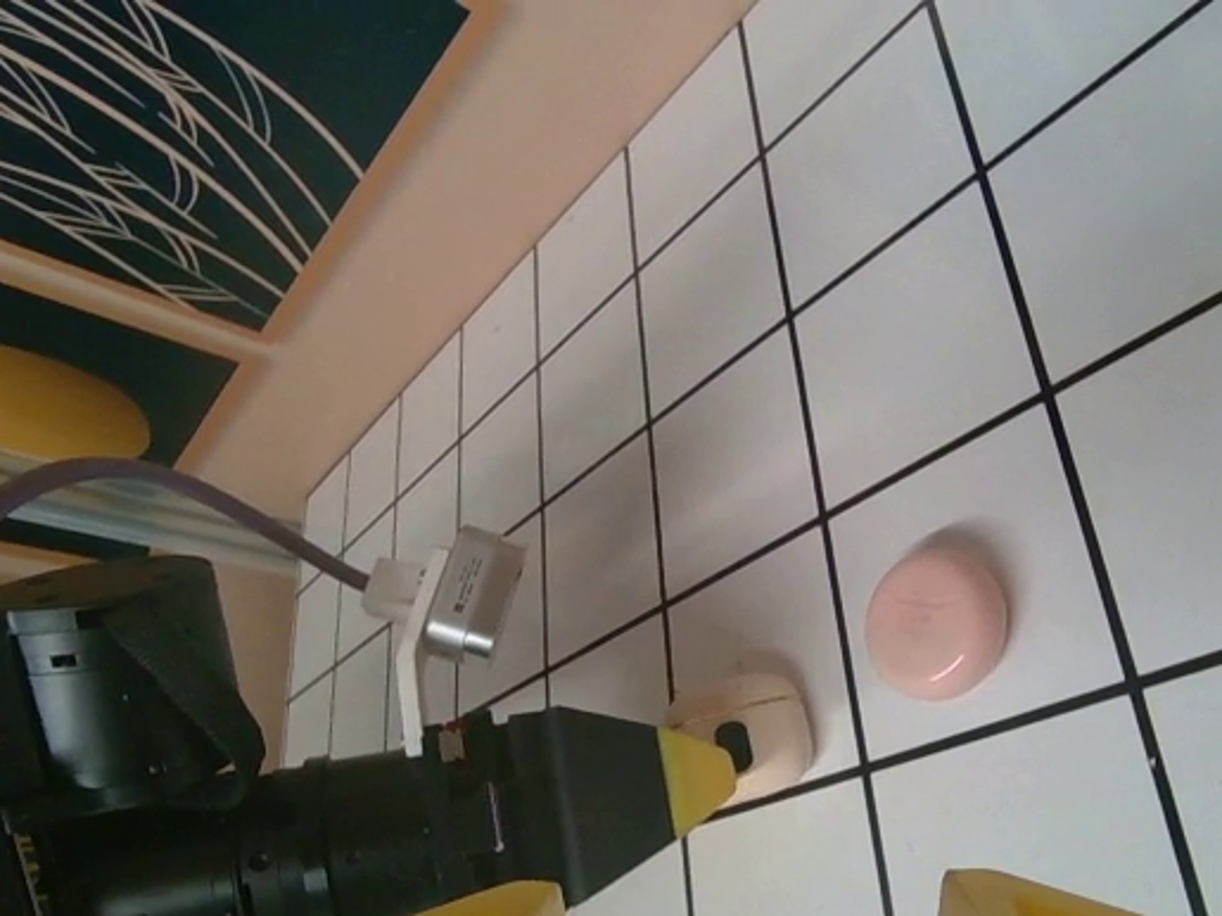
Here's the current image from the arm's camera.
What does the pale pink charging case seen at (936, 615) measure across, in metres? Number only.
0.047
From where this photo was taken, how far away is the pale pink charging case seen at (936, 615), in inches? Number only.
11.7
